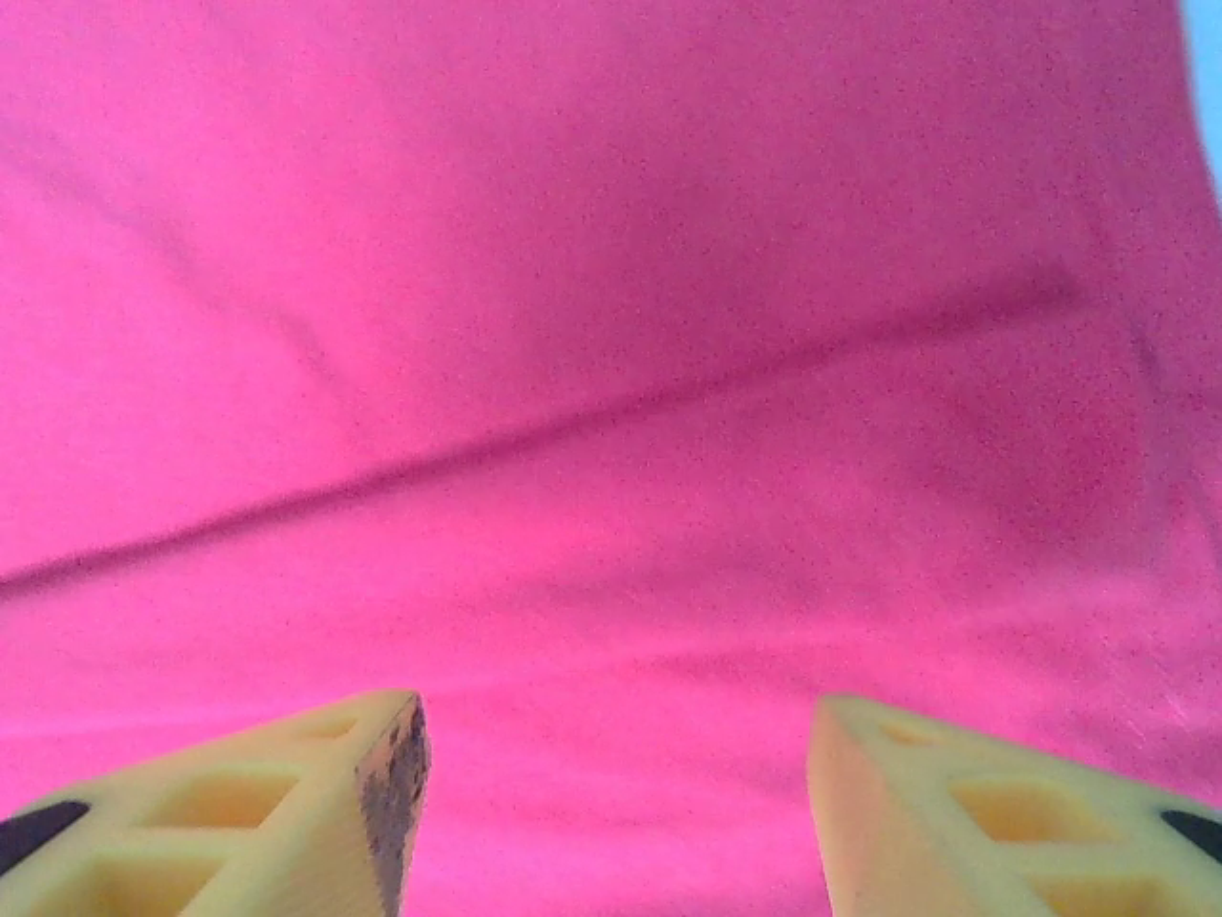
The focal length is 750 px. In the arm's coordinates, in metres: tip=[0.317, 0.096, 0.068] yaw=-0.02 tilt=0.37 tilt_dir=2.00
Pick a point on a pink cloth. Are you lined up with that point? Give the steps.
Pink cloth: pixel (760, 354)
Where the gripper would land: (663, 596)
Error right in the picture: about 0.017 m
Error up in the picture: about 0.046 m
Picture right, in the arm's axes = (cos(yaw), sin(yaw)) = (cos(-0.02), sin(-0.02)) = (1.000, -0.020)
Picture up, in the arm's axes = (-sin(yaw), cos(yaw)) = (0.020, 1.000)
Move = error right * picture right + error up * picture up = 0.017 * (1.000, -0.020) + 0.046 * (0.020, 1.000) = (0.018, 0.046) m
Goal = tip + move = (0.317, 0.096) + (0.018, 0.046) = (0.335, 0.142) m
Length of the move = sqrt(0.018^2 + 0.046^2) = 0.049 m
Lined up (within 0.02 m)? 0.049 >= 0.02, so no
